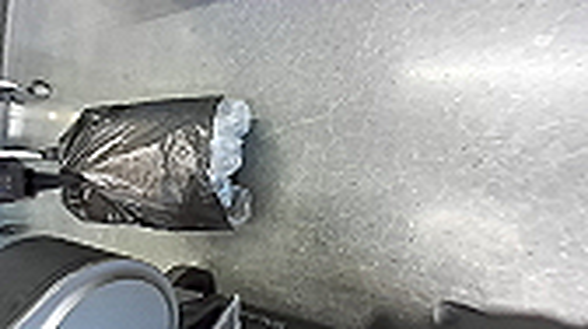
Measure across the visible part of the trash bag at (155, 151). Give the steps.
Actual span ≈ 21.4 cm
Edges: (155, 103), (155, 225)
Span in the image = 225 - 103 = 122 px
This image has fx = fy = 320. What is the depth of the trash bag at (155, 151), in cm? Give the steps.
Depth = focal length * actual span / span in the image = 320 * 21.4 / 122 = 56.1 cm
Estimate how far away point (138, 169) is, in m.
0.526
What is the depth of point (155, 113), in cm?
55.3
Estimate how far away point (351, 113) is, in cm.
58.5
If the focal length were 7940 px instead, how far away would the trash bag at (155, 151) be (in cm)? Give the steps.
Depth = focal length * actual span / span in the image = 7940 * 21.4 / 122 = 1392.8 cm
